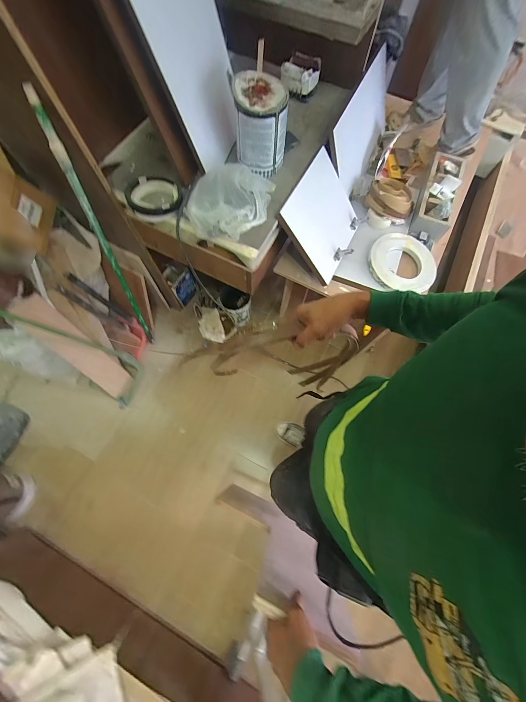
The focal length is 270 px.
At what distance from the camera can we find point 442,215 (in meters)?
1.09

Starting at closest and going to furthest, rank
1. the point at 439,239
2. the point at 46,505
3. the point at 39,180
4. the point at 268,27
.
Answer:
the point at 268,27 → the point at 39,180 → the point at 439,239 → the point at 46,505

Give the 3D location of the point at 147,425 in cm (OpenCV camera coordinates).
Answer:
(-62.1, 40.0, 142.7)

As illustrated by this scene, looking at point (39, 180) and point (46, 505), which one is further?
point (46, 505)

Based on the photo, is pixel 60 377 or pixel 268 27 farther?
pixel 60 377

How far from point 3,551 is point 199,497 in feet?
2.51

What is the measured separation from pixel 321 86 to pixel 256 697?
235.7 centimetres

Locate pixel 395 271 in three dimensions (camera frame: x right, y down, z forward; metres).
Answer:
(0.533, -0.320, 1.073)

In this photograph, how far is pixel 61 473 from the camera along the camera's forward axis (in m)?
1.34

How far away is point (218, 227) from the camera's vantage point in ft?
2.70

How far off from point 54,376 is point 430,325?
163.8cm

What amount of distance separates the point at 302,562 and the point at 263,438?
79.8cm

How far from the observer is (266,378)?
148.4 cm

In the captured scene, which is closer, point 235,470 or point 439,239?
point 439,239

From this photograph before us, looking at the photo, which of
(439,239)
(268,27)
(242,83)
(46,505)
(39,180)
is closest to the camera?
(242,83)

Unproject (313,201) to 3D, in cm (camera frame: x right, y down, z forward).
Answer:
(19.7, -58.4, 103.9)

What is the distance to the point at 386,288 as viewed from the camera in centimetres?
105.9

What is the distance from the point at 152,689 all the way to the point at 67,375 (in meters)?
1.24

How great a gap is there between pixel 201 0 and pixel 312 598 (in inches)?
57.17

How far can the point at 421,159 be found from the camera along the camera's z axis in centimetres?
125.2

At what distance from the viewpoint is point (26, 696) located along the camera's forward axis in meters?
0.70

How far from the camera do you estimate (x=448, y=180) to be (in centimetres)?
108.7

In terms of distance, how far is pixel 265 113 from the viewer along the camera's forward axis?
0.73 meters
